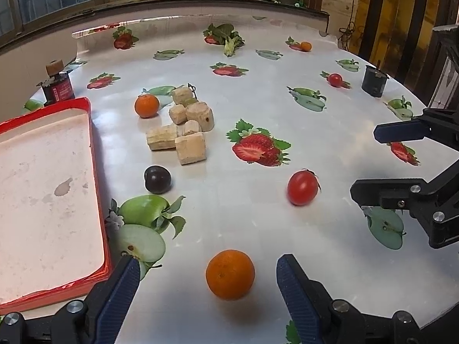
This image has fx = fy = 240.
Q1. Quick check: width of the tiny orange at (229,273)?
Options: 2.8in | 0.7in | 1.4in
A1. 1.4in

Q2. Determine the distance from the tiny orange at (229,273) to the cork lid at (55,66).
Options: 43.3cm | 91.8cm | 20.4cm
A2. 43.3cm

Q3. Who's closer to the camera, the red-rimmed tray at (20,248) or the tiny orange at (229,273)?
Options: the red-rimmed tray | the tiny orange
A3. the tiny orange

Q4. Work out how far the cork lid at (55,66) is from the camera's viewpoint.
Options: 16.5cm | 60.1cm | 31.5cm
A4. 31.5cm

